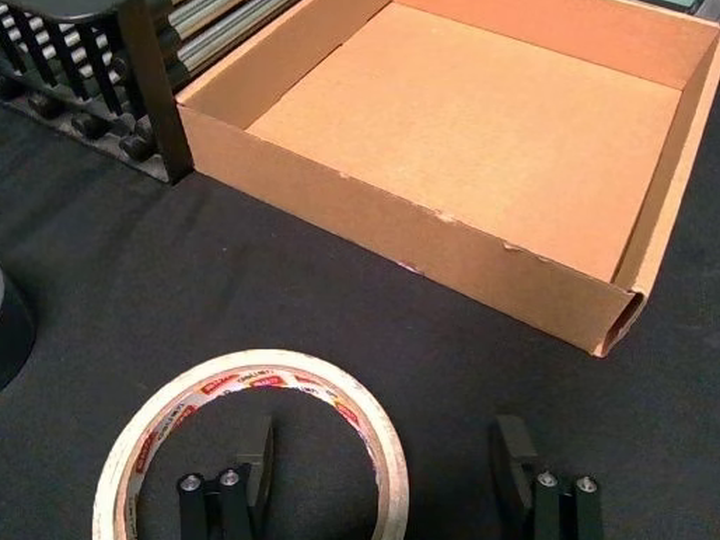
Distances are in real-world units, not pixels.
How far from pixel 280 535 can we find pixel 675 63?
1.009ft

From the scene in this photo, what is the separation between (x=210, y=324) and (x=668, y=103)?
10.56 inches

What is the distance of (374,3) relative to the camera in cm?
34.4

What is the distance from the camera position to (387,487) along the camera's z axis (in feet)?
0.551

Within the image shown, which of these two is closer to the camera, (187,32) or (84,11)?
(84,11)

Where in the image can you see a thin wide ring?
(273, 369)

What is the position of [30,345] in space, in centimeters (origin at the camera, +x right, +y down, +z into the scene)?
(-12.2, 2.8, 20.3)

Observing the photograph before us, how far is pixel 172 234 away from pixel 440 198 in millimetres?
120

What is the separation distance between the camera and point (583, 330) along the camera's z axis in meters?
0.197

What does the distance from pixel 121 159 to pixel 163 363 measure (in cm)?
11.7

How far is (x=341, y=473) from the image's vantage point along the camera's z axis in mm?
177

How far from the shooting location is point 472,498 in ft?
0.564

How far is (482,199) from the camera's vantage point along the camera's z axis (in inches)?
9.91

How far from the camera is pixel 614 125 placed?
28.6 cm

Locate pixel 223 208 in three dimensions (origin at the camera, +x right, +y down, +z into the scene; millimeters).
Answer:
(-61, -28, 249)

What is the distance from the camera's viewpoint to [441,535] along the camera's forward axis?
16.5 cm

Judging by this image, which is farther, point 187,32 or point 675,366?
point 187,32

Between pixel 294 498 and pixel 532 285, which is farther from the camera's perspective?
pixel 532 285
